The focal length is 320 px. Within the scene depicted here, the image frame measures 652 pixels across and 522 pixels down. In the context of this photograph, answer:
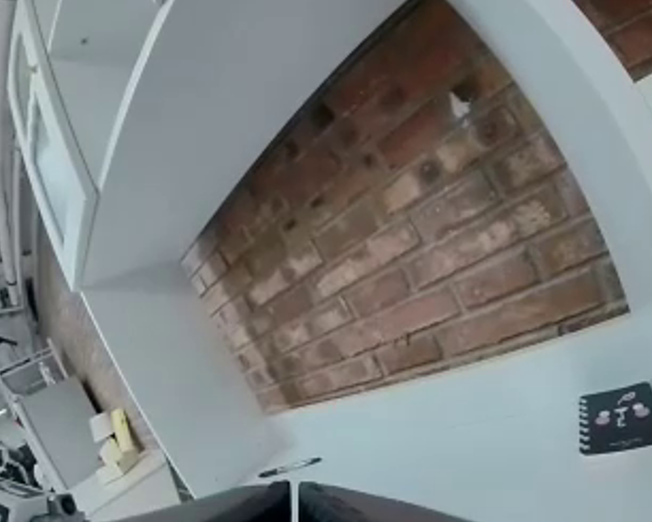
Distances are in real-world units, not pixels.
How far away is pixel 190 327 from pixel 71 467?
228.6 cm

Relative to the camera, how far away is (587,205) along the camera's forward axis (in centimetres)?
35.4

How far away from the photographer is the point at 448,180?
447 mm

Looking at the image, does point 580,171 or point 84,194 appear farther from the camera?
point 84,194

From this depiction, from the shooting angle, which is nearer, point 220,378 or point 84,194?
point 84,194

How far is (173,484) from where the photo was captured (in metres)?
1.106

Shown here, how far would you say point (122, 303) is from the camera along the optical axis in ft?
1.920

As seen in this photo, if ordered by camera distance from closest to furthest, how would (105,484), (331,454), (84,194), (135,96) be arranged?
(135,96) < (84,194) < (331,454) < (105,484)

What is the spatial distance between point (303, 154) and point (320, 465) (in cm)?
54.2

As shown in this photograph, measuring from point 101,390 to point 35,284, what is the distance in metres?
1.562

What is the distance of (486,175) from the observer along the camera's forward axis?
1.372ft

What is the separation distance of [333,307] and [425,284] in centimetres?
18.2

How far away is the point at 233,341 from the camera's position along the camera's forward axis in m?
0.798

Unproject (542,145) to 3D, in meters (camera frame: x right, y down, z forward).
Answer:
(0.269, -0.153, 0.372)

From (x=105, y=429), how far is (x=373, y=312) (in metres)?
2.311

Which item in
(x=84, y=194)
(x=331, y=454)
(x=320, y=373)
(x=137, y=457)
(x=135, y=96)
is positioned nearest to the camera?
(x=135, y=96)

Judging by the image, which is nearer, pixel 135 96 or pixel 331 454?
pixel 135 96

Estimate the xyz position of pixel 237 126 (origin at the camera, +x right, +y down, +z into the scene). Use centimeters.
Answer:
(-11.7, -18.7, 43.2)

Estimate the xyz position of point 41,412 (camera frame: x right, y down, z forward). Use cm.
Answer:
(-214.5, 103.7, 171.0)

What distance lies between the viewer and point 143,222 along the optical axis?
49.9cm

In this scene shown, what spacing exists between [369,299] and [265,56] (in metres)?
0.388

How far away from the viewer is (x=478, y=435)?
351mm

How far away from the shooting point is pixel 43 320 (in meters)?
2.614
